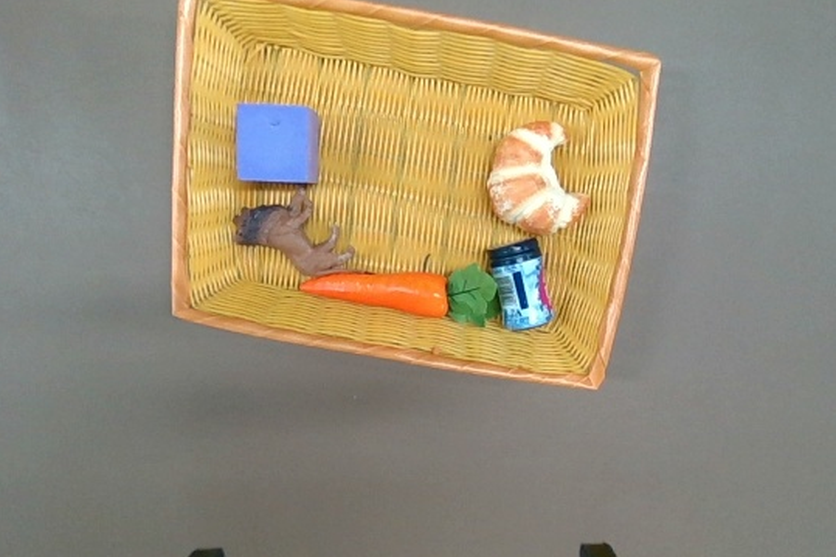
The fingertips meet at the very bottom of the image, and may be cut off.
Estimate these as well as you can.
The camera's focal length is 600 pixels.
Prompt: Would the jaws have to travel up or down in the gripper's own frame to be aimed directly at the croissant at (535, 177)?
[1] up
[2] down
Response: 1

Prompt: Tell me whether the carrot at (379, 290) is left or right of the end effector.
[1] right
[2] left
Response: 2

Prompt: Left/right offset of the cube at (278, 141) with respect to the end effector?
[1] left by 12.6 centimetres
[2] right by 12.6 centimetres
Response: 1

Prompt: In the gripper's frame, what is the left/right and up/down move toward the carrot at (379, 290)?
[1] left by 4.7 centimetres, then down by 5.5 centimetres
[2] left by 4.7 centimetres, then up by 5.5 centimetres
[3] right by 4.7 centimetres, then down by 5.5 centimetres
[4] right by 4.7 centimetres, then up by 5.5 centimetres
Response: 2

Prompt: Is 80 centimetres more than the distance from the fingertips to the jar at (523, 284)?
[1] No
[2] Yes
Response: 2

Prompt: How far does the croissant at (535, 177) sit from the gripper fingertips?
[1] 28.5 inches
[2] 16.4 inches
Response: 2

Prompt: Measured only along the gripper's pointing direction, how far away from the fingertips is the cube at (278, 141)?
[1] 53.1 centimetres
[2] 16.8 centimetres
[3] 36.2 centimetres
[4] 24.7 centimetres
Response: 3

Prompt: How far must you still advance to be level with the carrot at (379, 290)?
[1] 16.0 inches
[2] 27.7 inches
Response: 1

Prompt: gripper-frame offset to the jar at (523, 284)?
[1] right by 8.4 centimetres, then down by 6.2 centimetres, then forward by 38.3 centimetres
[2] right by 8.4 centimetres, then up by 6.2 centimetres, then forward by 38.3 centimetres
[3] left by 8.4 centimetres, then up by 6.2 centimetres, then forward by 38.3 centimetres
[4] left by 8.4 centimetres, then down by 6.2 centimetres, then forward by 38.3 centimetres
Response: 2

